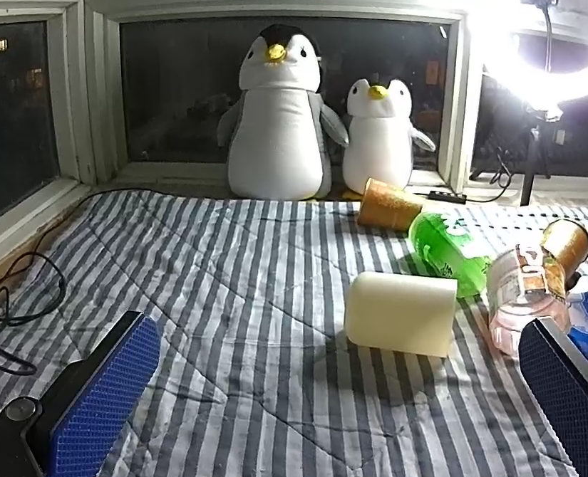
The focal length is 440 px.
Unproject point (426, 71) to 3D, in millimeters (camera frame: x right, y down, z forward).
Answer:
(244, -308, 744)

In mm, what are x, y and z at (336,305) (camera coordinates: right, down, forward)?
(45, 73, 477)

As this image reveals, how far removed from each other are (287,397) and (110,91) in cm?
70.0

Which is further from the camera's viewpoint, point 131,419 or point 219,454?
point 131,419

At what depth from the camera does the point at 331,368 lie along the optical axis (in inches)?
15.36

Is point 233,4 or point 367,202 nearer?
point 367,202

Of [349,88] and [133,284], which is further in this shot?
[349,88]

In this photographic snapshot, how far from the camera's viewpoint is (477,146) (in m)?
0.78

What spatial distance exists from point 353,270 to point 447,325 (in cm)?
19.0

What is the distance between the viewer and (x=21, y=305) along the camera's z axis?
1.479 ft

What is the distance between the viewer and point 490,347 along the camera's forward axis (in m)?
0.40

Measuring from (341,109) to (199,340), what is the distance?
520 millimetres

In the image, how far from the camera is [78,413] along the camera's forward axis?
7.9cm

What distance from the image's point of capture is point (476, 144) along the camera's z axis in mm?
778

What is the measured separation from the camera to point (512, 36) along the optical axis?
0.64m

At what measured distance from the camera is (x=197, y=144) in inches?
33.99

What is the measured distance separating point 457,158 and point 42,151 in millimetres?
802

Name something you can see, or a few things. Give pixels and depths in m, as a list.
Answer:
- striped bed quilt (267, 449): 0.309 m
- green bottle (445, 246): 0.486 m
- cream plastic cup (400, 322): 0.377 m
